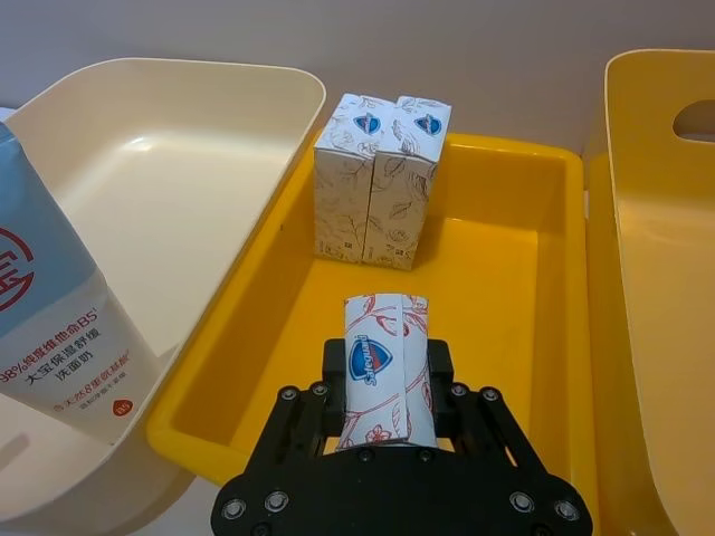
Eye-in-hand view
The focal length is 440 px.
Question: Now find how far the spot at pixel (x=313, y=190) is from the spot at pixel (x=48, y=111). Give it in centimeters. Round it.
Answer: I get 26 cm.

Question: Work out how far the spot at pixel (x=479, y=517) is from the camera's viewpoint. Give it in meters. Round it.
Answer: It's 0.11 m away.

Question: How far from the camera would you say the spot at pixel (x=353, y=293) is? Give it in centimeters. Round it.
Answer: I'd say 31 cm.

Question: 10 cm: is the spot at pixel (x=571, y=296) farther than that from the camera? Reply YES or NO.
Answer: YES

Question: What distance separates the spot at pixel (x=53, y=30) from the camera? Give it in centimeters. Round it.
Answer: Estimated at 41 cm.

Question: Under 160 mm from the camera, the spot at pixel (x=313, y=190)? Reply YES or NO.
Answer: NO

